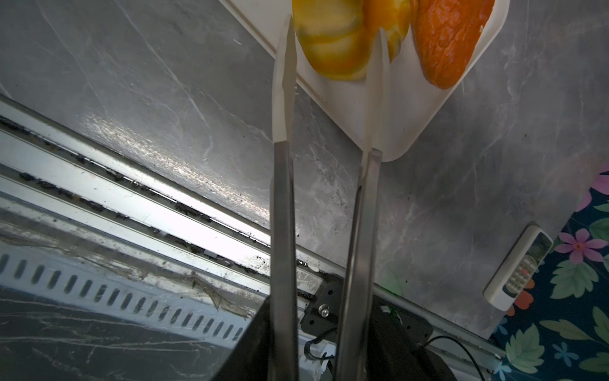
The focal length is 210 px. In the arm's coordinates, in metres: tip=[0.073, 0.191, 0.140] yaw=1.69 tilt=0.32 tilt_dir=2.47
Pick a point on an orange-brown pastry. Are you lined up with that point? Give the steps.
Orange-brown pastry: at (449, 23)
Where the gripper would land: (285, 203)
Gap right in the picture ≈ 0.141 m
Gap up in the picture ≈ 0.153 m
Picture right, in the arm's axes = (cos(yaw), sin(yaw)) = (cos(1.69), sin(1.69)) = (-0.119, 0.993)
Picture up, in the arm's axes = (-sin(yaw), cos(yaw)) = (-0.993, -0.119)
Move = gap right * picture right + gap up * picture up = 0.141 * (-0.119, 0.993) + 0.153 * (-0.993, -0.119) = (-0.169, 0.122) m
Target = tip + move = (0.073, 0.191) + (-0.169, 0.122) = (-0.096, 0.313) m
Length of the move = sqrt((-0.169)^2 + 0.122^2) = 0.208 m
Lined up (within 0.02 m)? 0.208 >= 0.02, so no
